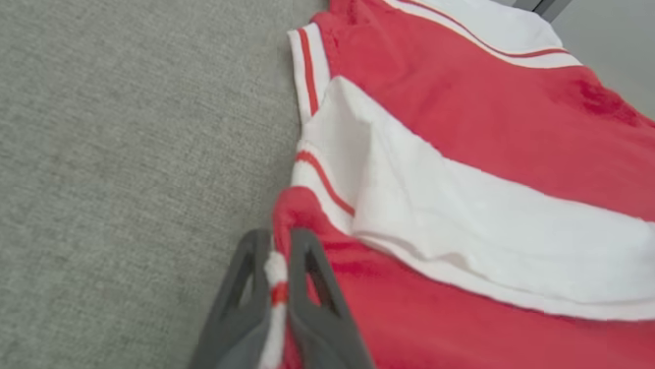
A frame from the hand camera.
The distance separating the garment at <597, 166> and the spot at pixel <503, 19> is roughly one hundred twenty millimetres.
The depth at the garment at <597, 166> is two hundred fifty-six millimetres.
Checking the spot at pixel <97, 209> against the spot at pixel <503, 19>, the farther from the camera turns out to be the spot at pixel <503, 19>.
The spot at pixel <112, 322> sits one hundred fourteen millimetres from the camera.
The camera is separated from the spot at pixel <38, 130> by one hundred thirty-three millimetres.
The spot at pixel <262, 75> lies at roughly one hundred eighty-nine millimetres from the camera.
The distance of the spot at pixel <38, 130> from the spot at pixel <97, 209> is about thirty millimetres.
In camera coordinates, the spot at pixel <108, 132> has a depth of one hundred forty-two millimetres.
